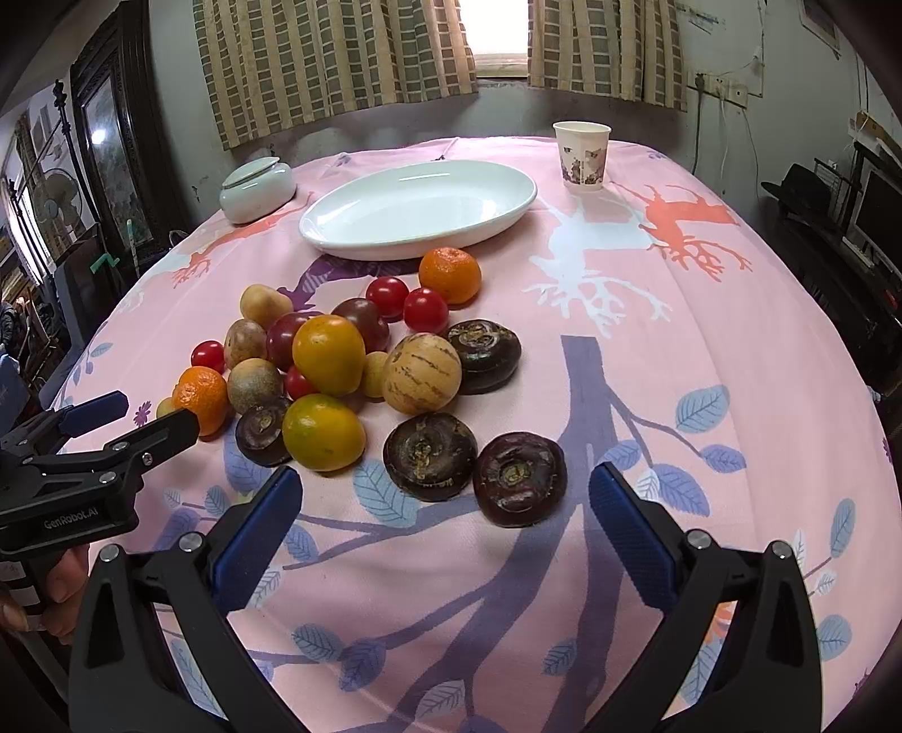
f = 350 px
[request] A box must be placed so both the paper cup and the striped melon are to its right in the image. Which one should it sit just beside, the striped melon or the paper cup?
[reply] the striped melon
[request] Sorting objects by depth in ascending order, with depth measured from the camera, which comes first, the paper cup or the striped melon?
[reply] the striped melon
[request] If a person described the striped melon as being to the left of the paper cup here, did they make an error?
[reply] no
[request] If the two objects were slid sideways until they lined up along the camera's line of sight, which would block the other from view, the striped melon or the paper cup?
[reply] the striped melon
